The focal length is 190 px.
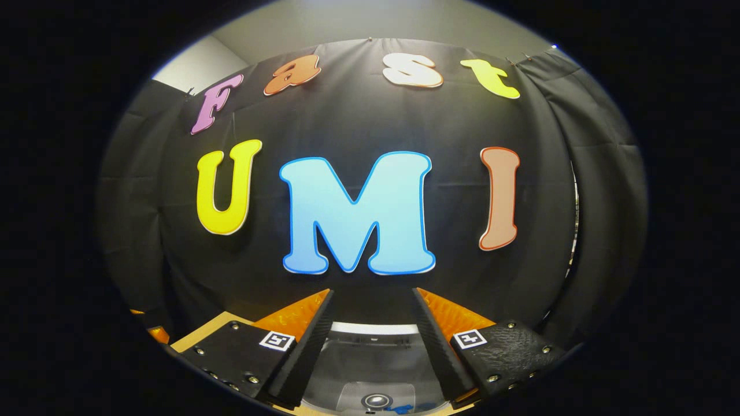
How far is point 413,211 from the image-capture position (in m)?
0.374

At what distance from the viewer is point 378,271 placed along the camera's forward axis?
379 millimetres

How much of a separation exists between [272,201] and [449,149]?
44.5 centimetres

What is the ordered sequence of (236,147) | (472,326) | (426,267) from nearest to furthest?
1. (472,326)
2. (426,267)
3. (236,147)

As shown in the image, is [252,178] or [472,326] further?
[252,178]

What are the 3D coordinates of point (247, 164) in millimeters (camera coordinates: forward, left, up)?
(403, 336, 149)

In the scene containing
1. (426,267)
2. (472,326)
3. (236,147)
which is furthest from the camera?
(236,147)

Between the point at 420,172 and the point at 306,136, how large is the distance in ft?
0.948

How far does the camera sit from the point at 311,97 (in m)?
0.399

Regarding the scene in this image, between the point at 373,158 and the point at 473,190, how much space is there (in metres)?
0.245

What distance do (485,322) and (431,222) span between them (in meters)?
0.321

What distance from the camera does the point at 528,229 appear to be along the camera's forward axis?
1.276 ft

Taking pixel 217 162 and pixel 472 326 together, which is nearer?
pixel 472 326

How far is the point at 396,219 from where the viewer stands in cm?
37.4

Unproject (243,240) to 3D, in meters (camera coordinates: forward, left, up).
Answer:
(0.421, 0.355, -0.085)

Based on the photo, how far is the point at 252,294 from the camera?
44.0 cm

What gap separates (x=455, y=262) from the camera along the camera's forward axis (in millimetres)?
398

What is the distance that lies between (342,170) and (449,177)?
0.773 ft

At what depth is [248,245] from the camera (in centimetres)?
42.0

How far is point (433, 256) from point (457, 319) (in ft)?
0.970

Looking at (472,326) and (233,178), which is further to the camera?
(233,178)

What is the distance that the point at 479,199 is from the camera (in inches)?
14.89

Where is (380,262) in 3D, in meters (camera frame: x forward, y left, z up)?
(0.378, -0.019, -0.118)
